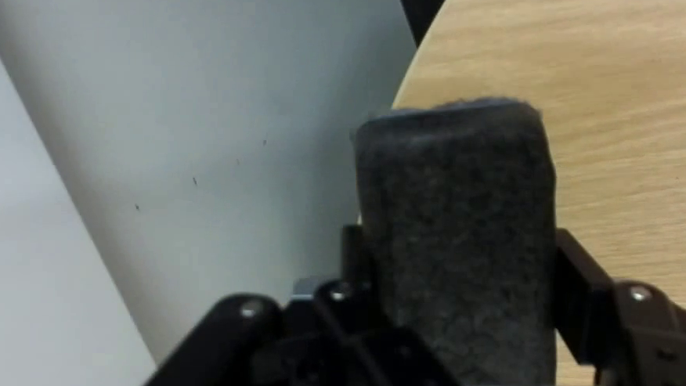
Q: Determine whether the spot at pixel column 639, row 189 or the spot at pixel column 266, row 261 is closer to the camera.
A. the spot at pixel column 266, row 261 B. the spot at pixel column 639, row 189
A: B
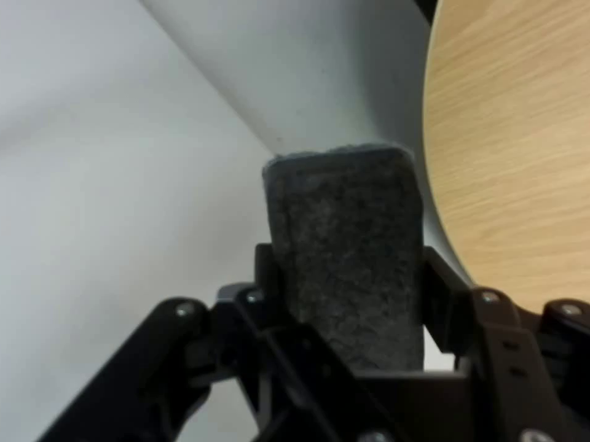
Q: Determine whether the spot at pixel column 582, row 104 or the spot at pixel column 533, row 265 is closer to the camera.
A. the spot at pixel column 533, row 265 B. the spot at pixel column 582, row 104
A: B
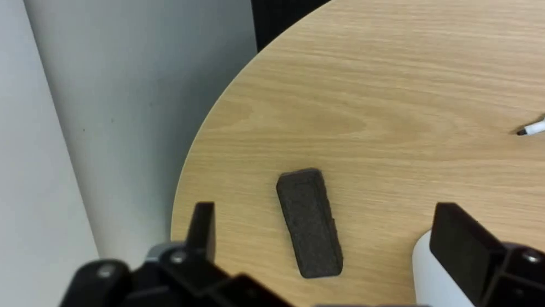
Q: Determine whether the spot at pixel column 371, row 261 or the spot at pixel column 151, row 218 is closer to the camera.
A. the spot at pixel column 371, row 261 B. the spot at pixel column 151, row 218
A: A
